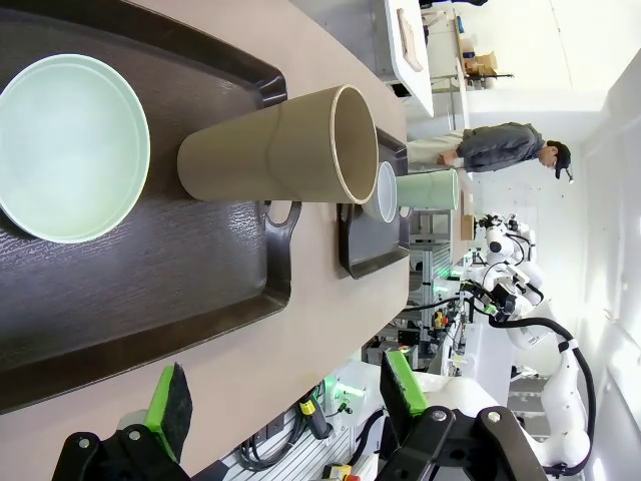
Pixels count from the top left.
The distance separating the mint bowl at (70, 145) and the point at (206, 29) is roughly 0.21 meters.
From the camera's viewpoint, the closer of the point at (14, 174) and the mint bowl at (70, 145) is the point at (14, 174).
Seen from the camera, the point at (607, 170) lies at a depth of 3.33 meters.
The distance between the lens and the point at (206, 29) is 0.33 meters.
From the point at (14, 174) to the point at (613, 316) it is 4.73 meters.
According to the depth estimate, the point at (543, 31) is 3.92 meters from the camera.
